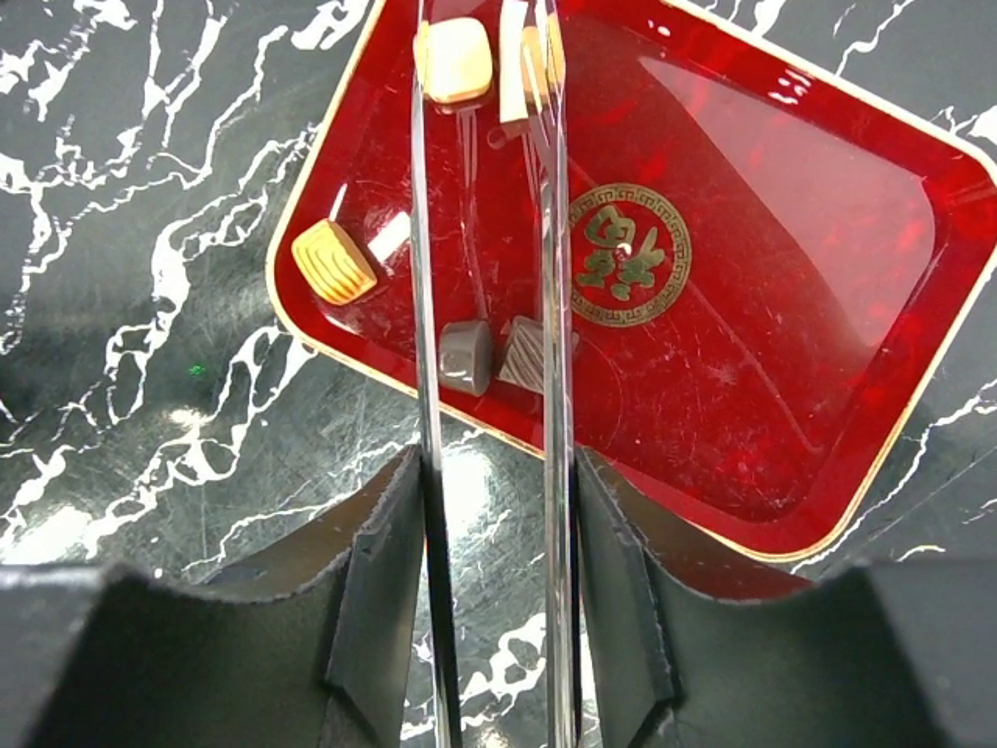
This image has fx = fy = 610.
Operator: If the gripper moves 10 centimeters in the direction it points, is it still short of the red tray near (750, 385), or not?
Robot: No
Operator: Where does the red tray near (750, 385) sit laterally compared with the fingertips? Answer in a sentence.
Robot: It comes to 9.9 centimeters to the right.
